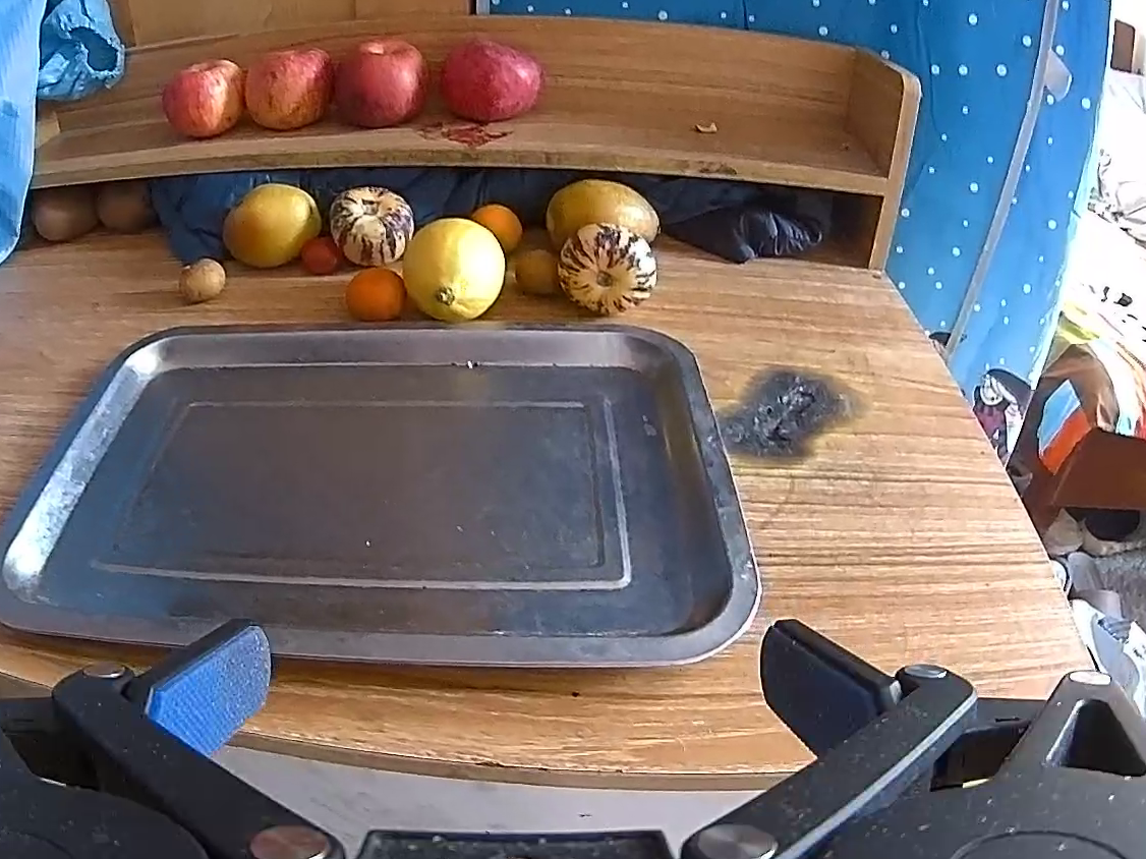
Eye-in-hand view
Depth-wise, which is further back, the lemon located at column 452, row 258 or the bare metal tray located at column 379, row 493?
The lemon

How wide is the lemon located at column 452, row 258 where the fingers would close on it in inches?
About 2.2 inches

Calculate the distance from the lemon located at column 452, row 258 to the small orange located at column 373, row 290. (in inches)
About 2.0 inches

